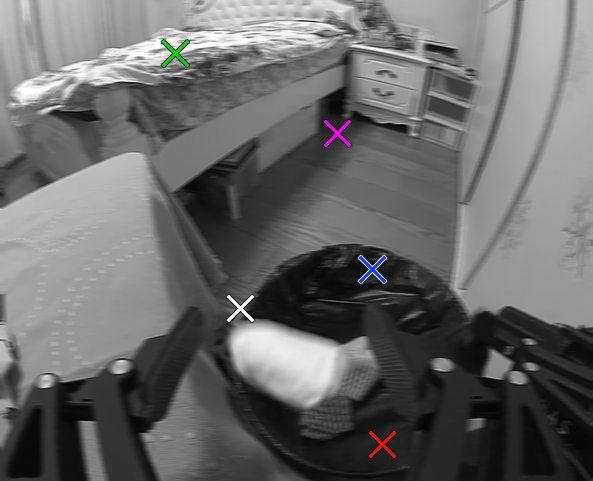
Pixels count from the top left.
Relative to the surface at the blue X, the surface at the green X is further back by 12.3 inches.
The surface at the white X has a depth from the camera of 32.0 inches.
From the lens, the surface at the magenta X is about 65.4 inches away.
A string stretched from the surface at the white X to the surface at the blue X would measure 21.9 inches.
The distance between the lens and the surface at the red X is 9.2 inches.
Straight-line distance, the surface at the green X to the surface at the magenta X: 46.4 inches.
